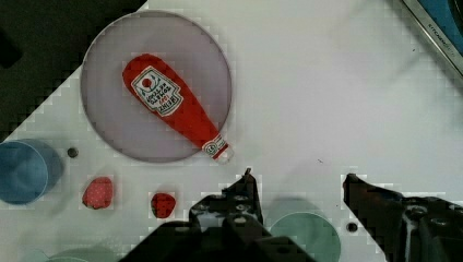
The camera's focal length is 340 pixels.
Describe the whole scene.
A white work surface holds a pale lilac plate with a red bottle on it, a blue cup, a pale green cup and two small red items. Black gripper parts reach in from the bottom edge. A dark area fills the top left corner, and a metal strip beside something blue crosses the top right corner.
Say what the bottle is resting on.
The bottle is resting on a round, pale lilac plate.
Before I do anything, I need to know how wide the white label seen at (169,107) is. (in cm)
roughly 7.2 cm
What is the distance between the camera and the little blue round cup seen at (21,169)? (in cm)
It's about 53.8 cm away.
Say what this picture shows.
A white surface is seen from above, with a red bottle on a plate, some cups, two small red objects and black gripper parts at the bottom edge.
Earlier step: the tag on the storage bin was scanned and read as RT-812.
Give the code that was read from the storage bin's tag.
The storage bin's tag was read as RT-812.
